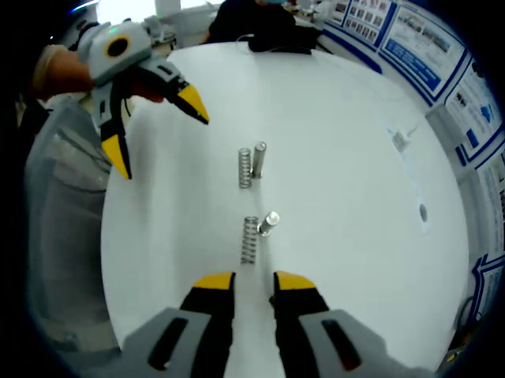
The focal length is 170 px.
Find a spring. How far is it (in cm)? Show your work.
Pixel: (249, 238)
Edges: (247, 263), (252, 216)
Span in the image = √((252 − 247)² + (263 − 216)²) = 47 px
Real span ≈ 5.3 cm
Distance = focal length × real span / span in the image = 170 × 5.3 / 47 = 19.2 cm
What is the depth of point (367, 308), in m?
0.152
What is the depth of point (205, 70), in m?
0.314
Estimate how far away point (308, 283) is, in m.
0.080
